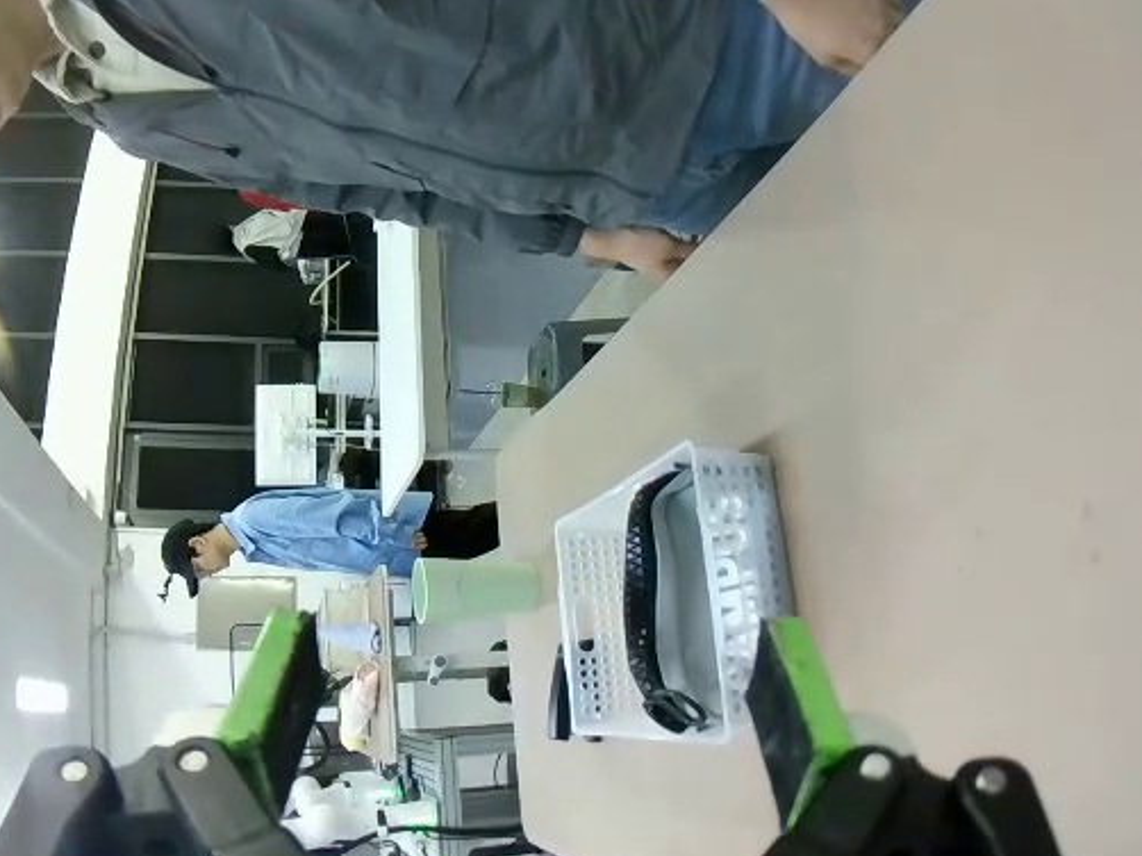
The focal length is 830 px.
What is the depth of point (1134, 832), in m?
0.249
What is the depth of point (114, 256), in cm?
518.0
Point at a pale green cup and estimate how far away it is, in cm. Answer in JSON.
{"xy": [456, 590], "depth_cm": 103.1}
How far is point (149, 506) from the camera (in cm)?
516.4
